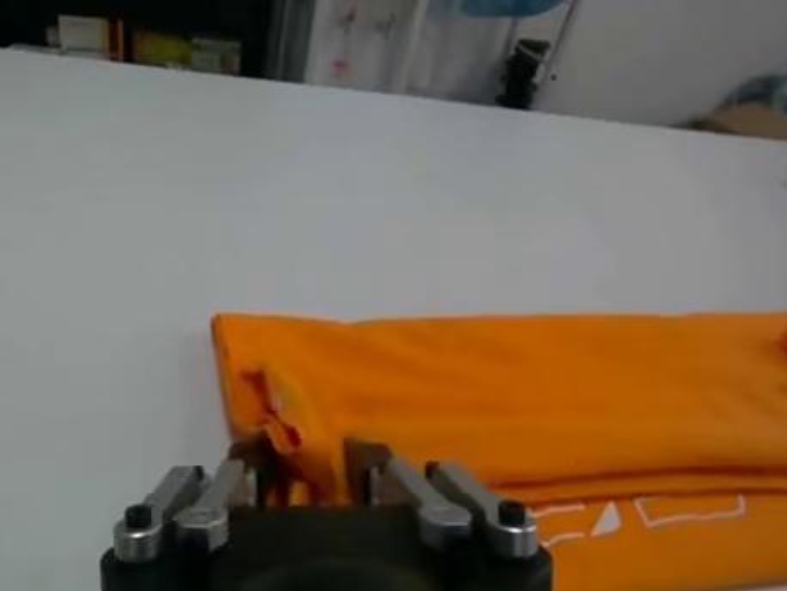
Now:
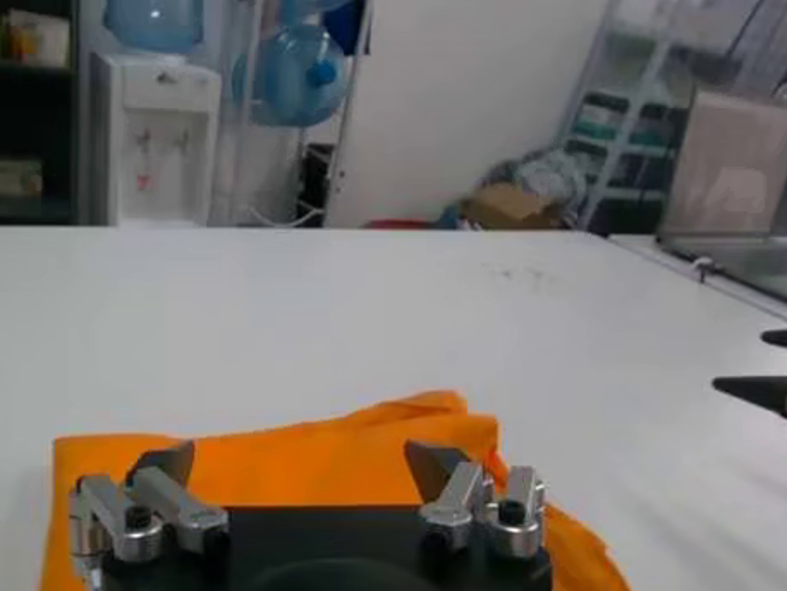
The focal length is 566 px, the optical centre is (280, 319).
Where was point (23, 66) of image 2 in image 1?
out of view
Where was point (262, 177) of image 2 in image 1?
[459, 76]
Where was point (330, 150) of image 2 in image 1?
[544, 48]
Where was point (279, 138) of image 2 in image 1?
[487, 31]
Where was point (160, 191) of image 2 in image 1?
[355, 78]
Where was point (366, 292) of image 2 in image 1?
[613, 181]
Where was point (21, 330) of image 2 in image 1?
[274, 165]
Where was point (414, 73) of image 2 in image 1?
out of view
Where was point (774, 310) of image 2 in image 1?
out of view
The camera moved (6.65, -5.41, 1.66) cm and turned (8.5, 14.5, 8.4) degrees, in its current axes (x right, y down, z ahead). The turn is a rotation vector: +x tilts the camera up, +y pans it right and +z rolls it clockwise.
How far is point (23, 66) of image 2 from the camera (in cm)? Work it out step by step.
In image 1: out of view, so can't triangulate
Depth by eye ≈ 140.2 cm
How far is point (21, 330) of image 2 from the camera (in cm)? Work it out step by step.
In image 1: (274, 165)
Lens distortion: small
Corrected for the turn = (274, 165) rotated by (-8.5, -14.5, -8.4) degrees = (113, 261)
Disparity in x = 113 - 21 = 92 px
Pixels from centre = 113 - 280 = -167 px
Depth = (focal length · move right - pixels from centre · move ahead) / disparity = (566 · 6.65 - (-167) · 1.66) / 92 = (3763.9 - (-277.22)) / 92 = 4041.12 / 92 = 43.9 cm
